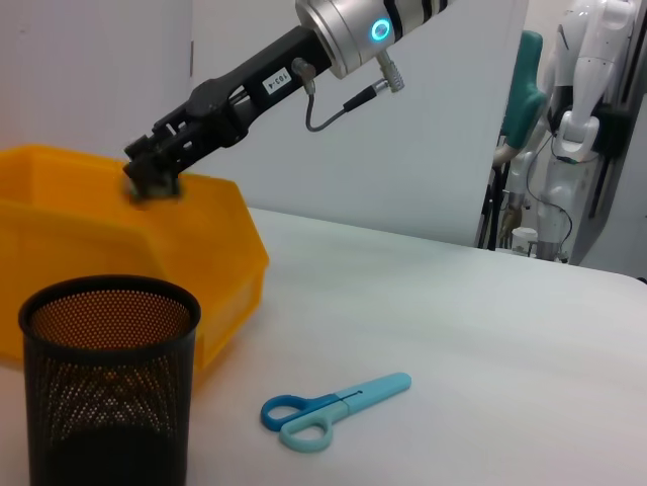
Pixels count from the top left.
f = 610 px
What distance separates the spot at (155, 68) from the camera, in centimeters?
71.0 cm from the camera.

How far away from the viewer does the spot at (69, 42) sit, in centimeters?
I'd estimate 54.8 cm.

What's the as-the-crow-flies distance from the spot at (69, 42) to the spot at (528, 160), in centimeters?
roughly 177.2 cm

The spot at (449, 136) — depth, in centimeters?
The spot at (449, 136) sits about 76.5 cm away.

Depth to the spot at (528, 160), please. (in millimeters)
2059 mm.

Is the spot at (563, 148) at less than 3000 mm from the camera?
yes

